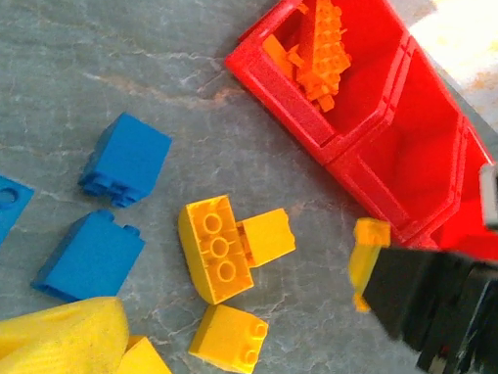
Suppose the arm on whichever side of the frame is closer handles the blue brick at 121,170. Is that the left-side arm?
Answer:
yes
If a curtain were drawn across the photo starting from the right edge, would the blue brick at 121,170 be hidden before the centre is?
Answer:
no
Treating the picture as a map oriented with north at the top, which is further south: the blue brick at 121,170 or the small yellow block at 228,340?
Answer:
the small yellow block
